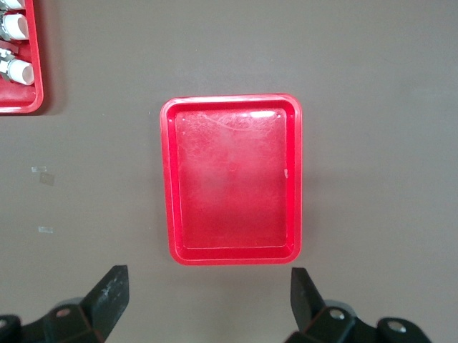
(1) Please work out how wide the narrow red tray near <232, 148> is.
Solution: 26.4 cm
(2) What's the distance from my viewpoint to the narrow red tray near <232, 148>?
Solution: 55.3 cm
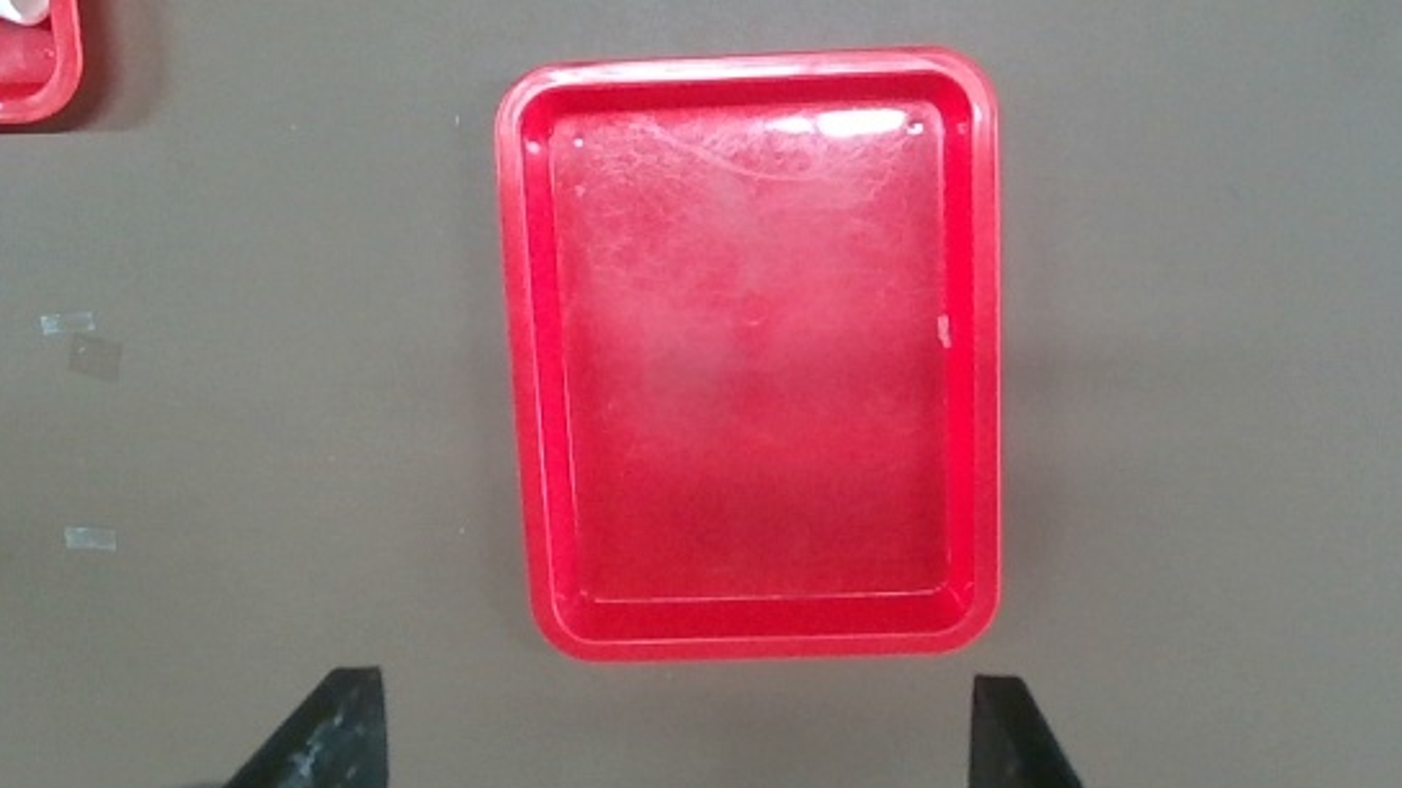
(3) What's the distance from my viewpoint to the narrow red tray near <751, 240>?
Solution: 56.2 cm
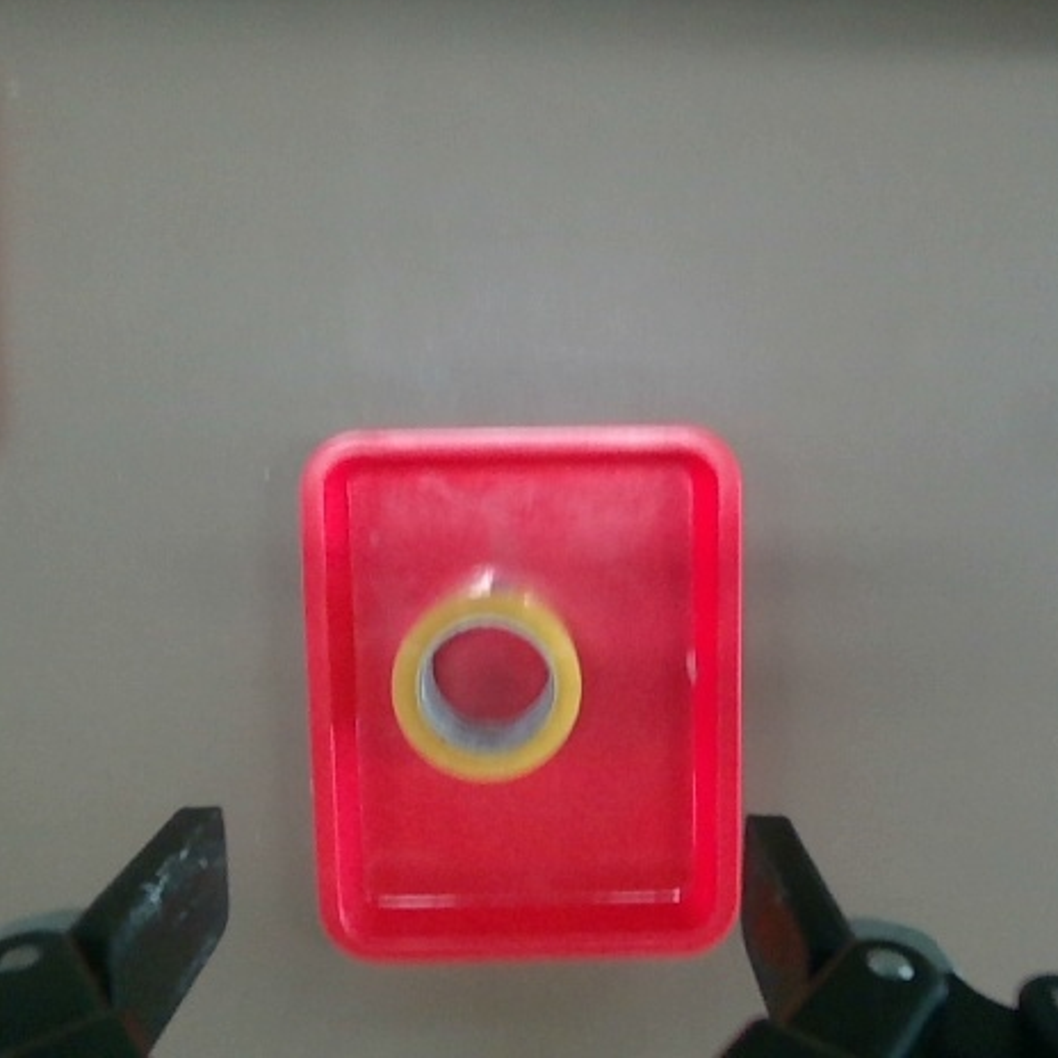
(4) What's the distance from my viewpoint to the narrow red tray near <587, 546>?
Solution: 56.4 cm
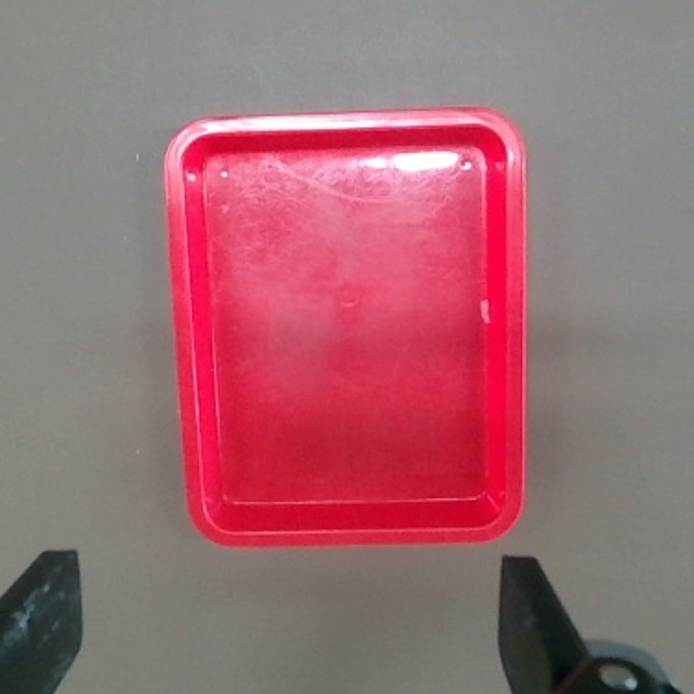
(5) What's the distance from my viewpoint to the narrow red tray near <349, 244>?
Solution: 56.1 cm
